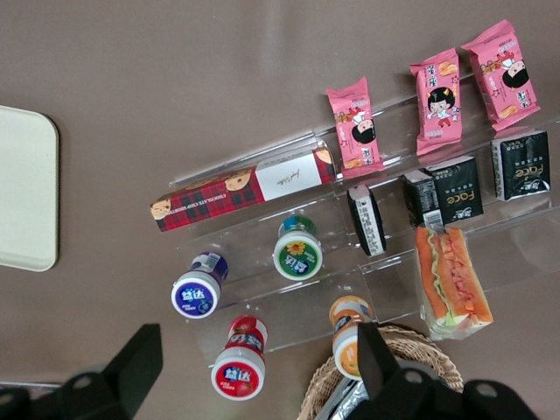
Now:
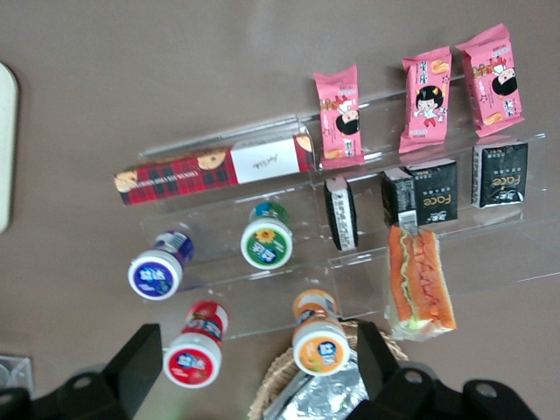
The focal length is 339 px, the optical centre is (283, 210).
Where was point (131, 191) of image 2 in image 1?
[166, 218]
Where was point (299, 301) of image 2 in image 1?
[335, 308]
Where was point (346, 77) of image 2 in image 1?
[357, 89]
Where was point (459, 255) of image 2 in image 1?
[491, 250]
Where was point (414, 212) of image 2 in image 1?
[438, 211]
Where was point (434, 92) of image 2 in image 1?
[445, 93]
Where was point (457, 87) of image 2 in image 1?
[467, 86]
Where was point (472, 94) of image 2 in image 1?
[484, 90]
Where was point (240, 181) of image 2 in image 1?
[266, 199]
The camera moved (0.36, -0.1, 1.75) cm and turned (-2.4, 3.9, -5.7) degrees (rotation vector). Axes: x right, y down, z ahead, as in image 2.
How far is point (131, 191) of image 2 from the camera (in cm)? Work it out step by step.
Match in image 1: (166, 218)
Lens distortion: small
Without the rotation = (166, 218) rotated by (2.4, -3.9, 5.7) degrees = (140, 191)
Parallax in x = 140 − 131 = 9 px, too small to triangulate
Depth ≈ 40.1 cm
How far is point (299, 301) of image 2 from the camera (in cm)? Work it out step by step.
Match in image 1: (335, 308)
Lens distortion: small
Without the rotation = (335, 308) rotated by (2.4, -3.9, 5.7) degrees = (302, 296)
Parallax in y = 296 − 301 = -5 px, too small to triangulate
Depth ≈ 38.7 cm
